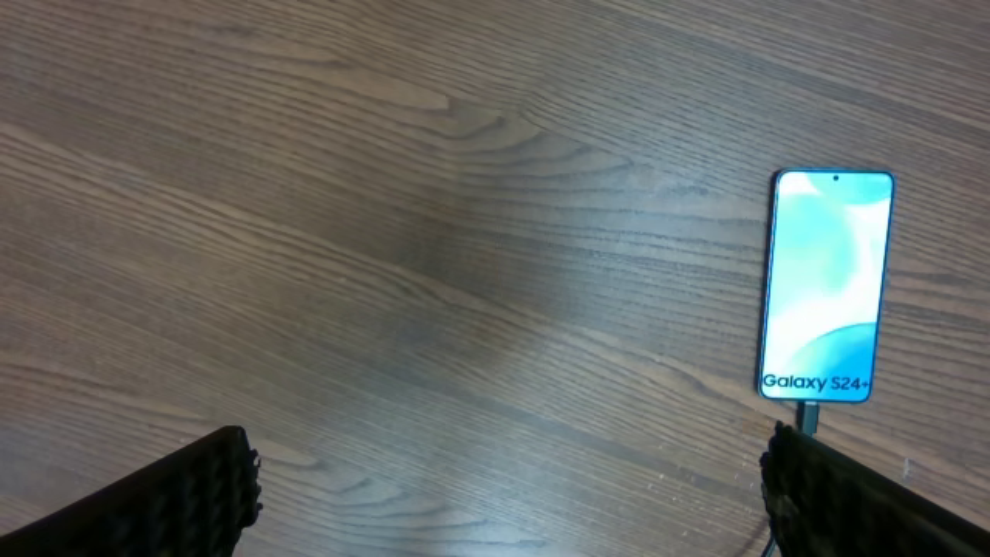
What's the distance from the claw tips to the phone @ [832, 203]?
My estimate: 334 mm.
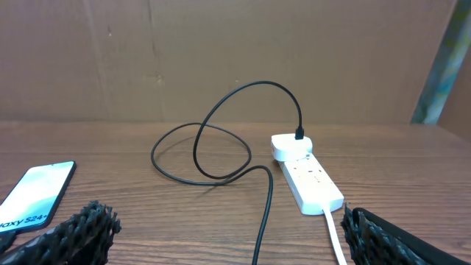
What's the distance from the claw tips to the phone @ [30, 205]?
My estimate: 389 mm.
